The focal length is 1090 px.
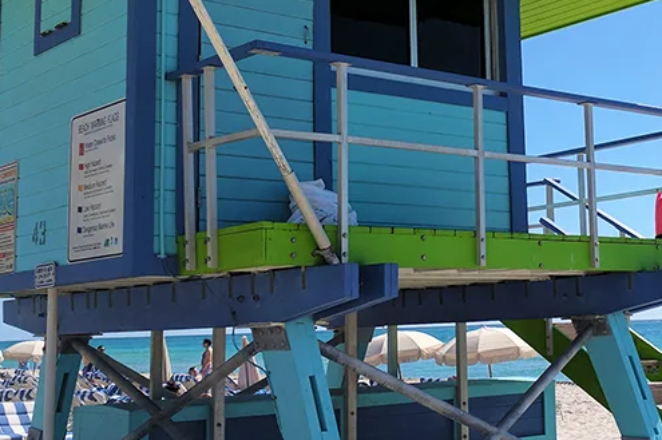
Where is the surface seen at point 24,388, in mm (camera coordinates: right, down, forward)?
(-7676, 4264, 28977)

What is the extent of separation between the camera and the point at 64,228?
883 cm

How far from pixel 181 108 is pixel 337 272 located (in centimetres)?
176

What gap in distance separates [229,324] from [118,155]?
1.42m

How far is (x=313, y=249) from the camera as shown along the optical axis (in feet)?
23.0

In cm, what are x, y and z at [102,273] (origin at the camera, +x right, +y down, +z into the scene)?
(-159, 37, 797)

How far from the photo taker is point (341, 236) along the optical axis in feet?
22.7

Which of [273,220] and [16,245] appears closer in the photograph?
[273,220]

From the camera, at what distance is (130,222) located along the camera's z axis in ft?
25.1

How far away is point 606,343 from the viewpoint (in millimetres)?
9291

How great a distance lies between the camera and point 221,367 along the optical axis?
361 inches

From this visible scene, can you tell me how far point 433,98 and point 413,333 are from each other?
68.2 ft

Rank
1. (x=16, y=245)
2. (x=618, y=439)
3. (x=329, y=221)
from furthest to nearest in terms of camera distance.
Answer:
(x=618, y=439), (x=16, y=245), (x=329, y=221)

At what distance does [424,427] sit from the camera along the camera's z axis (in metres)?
11.7

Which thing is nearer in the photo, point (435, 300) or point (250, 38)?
point (250, 38)

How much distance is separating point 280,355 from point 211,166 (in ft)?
4.58

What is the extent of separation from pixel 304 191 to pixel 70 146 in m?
2.30

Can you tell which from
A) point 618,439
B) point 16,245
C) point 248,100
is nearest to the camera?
point 248,100

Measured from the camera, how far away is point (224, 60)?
6199 mm

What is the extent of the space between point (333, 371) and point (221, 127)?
221 inches

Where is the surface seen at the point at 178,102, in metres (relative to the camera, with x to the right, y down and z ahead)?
(-1.06, -0.83, 7.83)

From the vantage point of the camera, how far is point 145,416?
10.1 m

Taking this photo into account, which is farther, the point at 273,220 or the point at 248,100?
the point at 273,220
